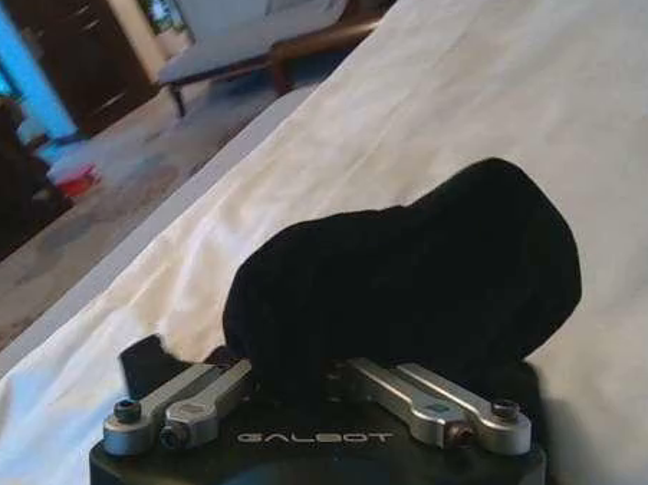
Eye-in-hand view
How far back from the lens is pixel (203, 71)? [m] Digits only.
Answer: 3.597
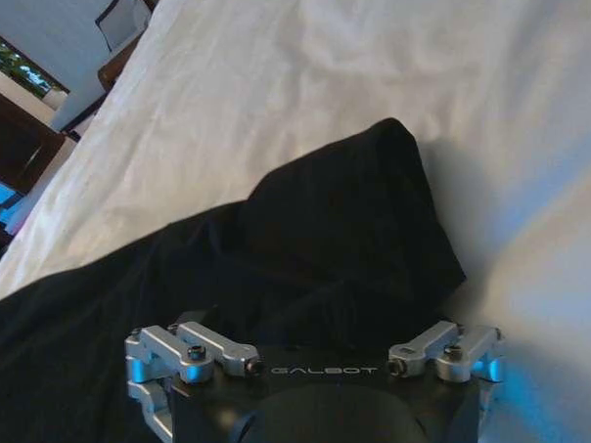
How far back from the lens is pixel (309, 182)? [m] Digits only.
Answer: 0.238
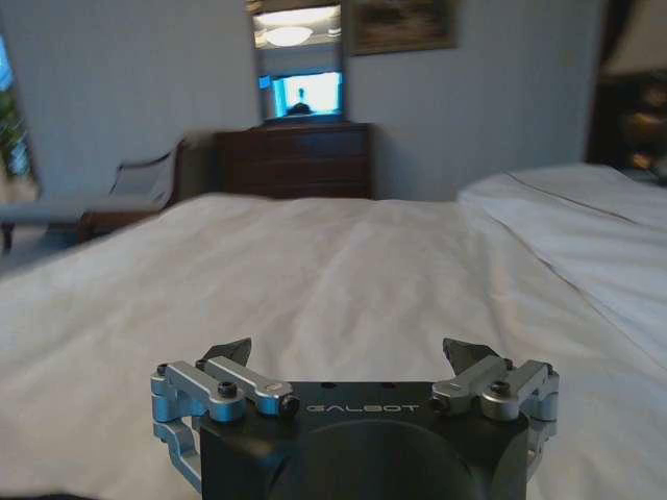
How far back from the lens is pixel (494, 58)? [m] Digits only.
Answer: 2.978
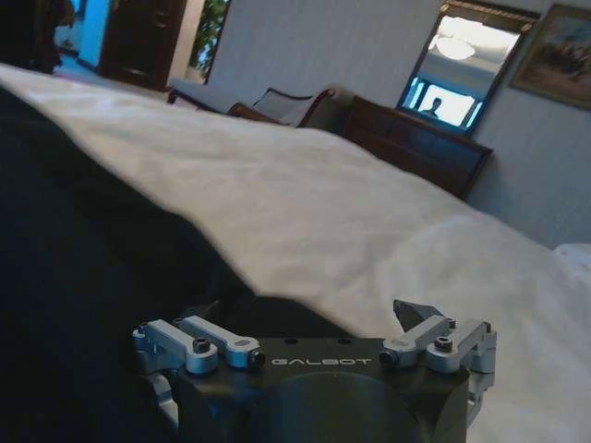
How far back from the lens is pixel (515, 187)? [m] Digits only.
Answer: 2.922
